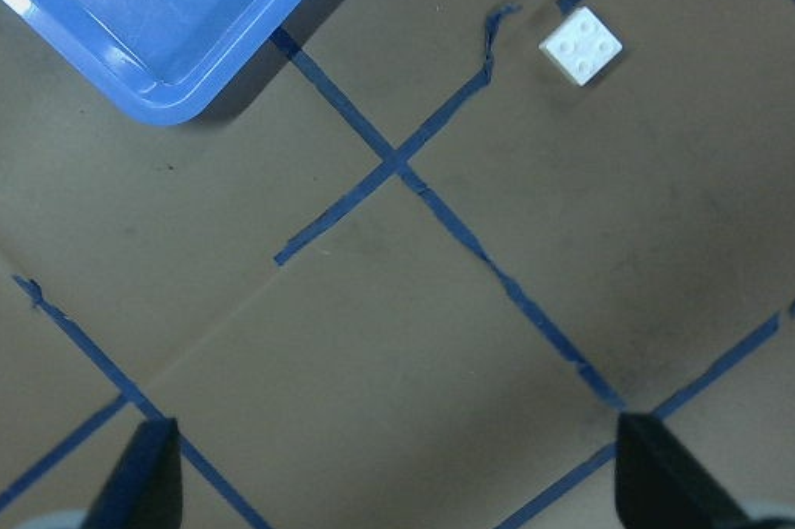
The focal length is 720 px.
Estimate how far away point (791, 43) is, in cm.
42.5
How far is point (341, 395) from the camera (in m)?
0.480
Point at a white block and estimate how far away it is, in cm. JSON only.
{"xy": [582, 43], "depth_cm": 41.4}
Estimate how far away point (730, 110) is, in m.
0.434
